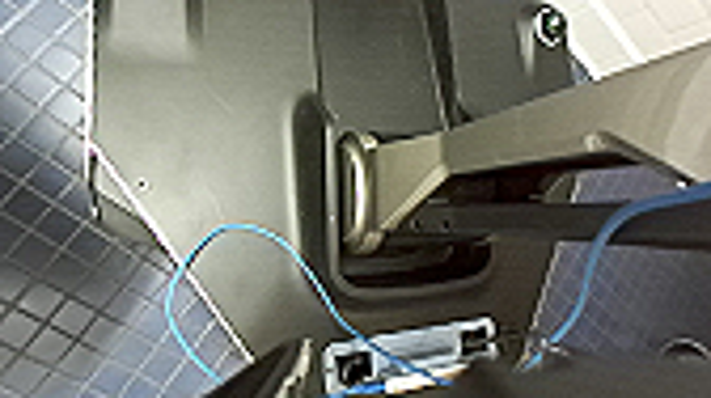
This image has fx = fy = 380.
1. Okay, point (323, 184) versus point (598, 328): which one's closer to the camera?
point (323, 184)
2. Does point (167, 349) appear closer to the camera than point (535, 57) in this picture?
no
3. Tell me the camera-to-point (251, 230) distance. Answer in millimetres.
387 mm
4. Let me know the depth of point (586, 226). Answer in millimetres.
186 mm
